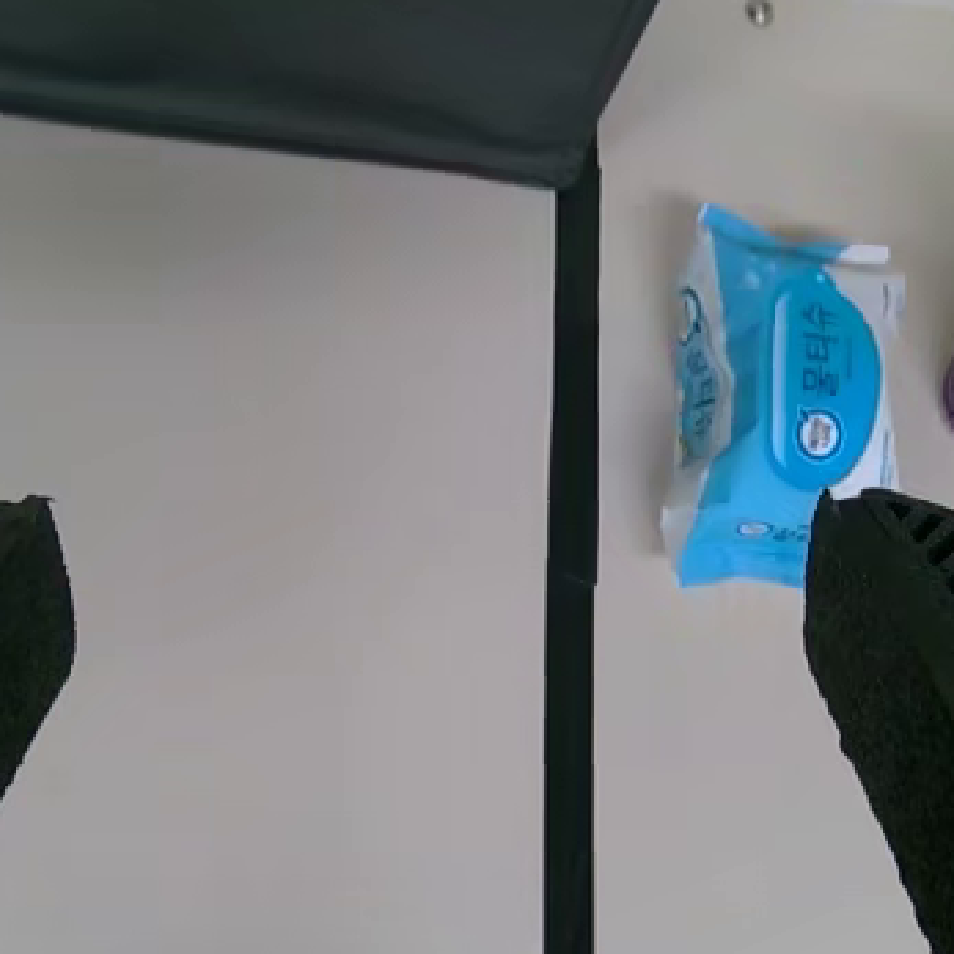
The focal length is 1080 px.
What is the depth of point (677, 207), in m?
0.46
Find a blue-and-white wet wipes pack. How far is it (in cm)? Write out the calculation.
Position in the image: (790, 325)
Opposite edges: (773, 582), (797, 244)
Apparent span = √((797 − 773)² + (582 − 244)²) = 339 px
True span ≈ 12.9 cm
Distance from the camera = focal length × true span ÷ apparent span = 1080 × 12.9 ÷ 339 = 41.1 cm
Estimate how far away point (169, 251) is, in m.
0.41
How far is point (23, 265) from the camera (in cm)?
39.5
